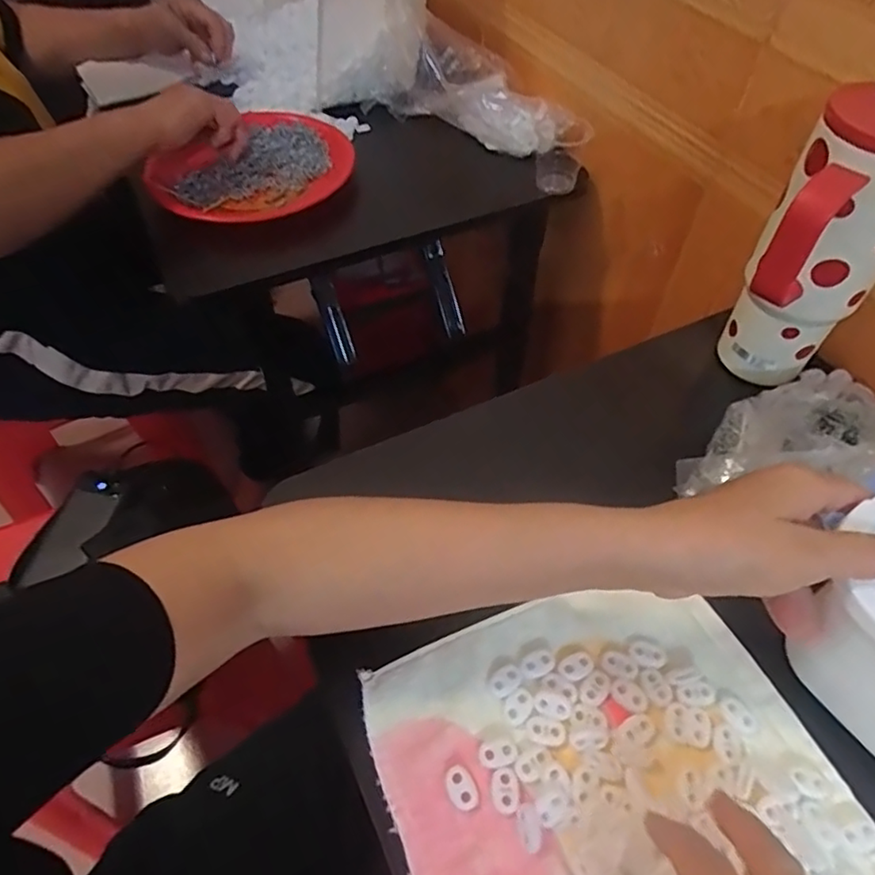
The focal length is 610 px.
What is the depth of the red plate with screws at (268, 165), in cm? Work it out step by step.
Edges: (169, 210), (343, 132)
True span ≈ 22.1 cm
Apparent span = √((343 - 169)² + (210 - 132)²) = 191 px
Distance = focal length × true span / apparent span = 610 × 22.1 / 191 = 70.6 cm
